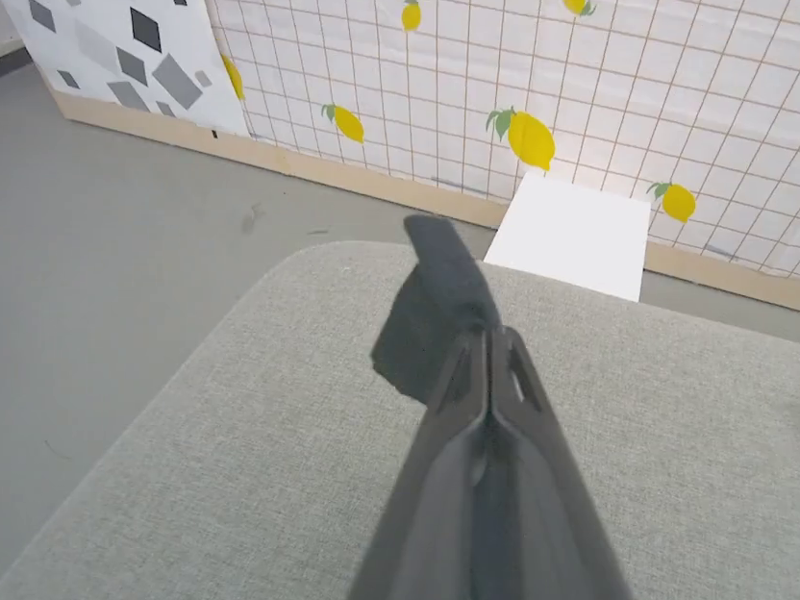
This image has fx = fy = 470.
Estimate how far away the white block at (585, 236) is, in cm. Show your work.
Actual size ≈ 22.1 cm
Edges: (505, 216), (645, 252)
Size in pixels = √((645 - 505)² + (252 - 216)²) = 145 px
Distance from the camera = focal length · actual size / size in pixels = 470 · 22.1 / 145 = 71.6 cm
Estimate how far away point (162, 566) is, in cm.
21.8
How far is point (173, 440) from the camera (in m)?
0.26
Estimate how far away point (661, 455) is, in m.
0.26
